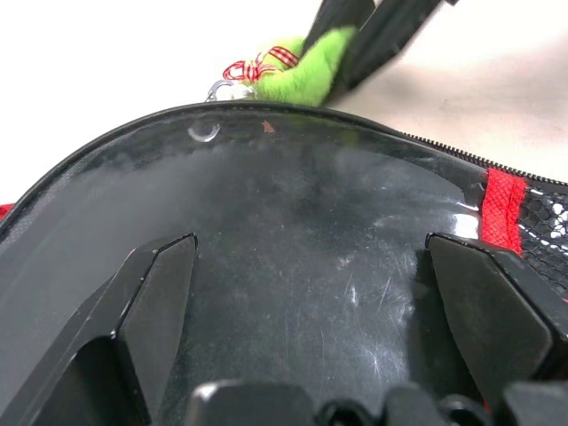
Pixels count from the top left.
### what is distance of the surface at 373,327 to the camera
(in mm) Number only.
94

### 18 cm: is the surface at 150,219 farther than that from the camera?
no

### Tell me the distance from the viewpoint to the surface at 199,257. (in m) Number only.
0.109

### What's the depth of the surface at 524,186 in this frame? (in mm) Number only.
113

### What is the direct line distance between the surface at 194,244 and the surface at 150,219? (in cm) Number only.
2.3

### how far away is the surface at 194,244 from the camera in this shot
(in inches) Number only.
4.2

